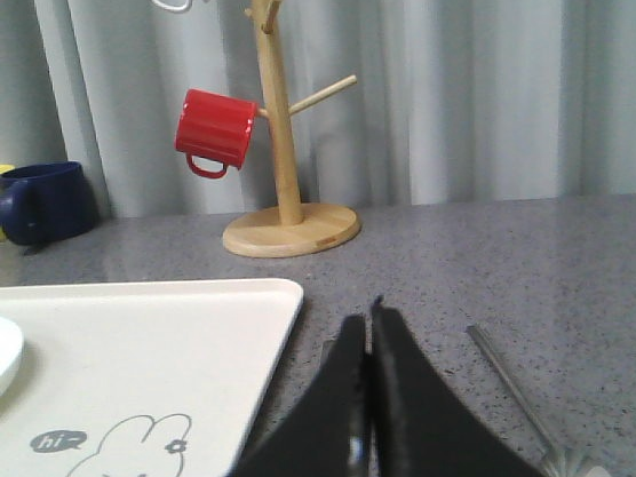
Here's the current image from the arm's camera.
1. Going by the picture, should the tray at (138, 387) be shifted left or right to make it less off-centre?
Right
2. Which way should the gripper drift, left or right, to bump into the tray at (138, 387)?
Left
